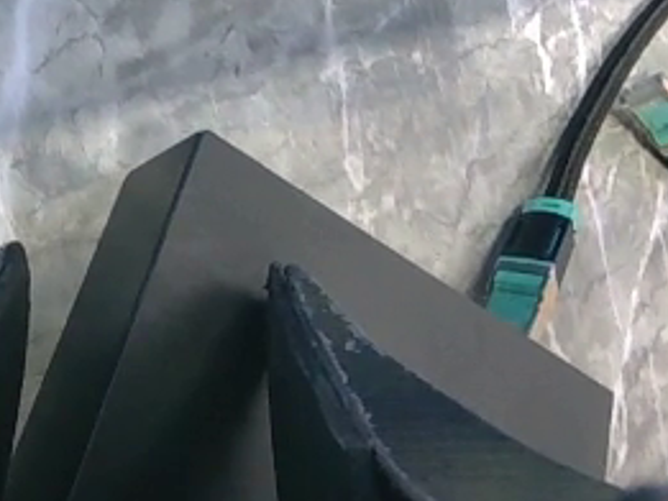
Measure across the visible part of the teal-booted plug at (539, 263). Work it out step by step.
Real size ≈ 1.3 cm
Edge pixels: (500, 251), (561, 271)
Apparent size = √((561 - 500)² + (271 - 251)²) = 64 px
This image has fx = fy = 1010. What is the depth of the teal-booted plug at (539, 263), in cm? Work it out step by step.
Distance from the camera = focal length · real size / apparent size = 1010 · 1.3 / 64 = 20.5 cm
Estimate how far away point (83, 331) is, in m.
0.151
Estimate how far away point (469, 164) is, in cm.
22.5
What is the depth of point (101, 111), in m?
0.177
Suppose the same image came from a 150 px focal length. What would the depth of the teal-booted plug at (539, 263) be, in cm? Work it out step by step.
Distance from the camera = focal length · real size / apparent size = 150 · 1.3 / 64 = 3.0 cm
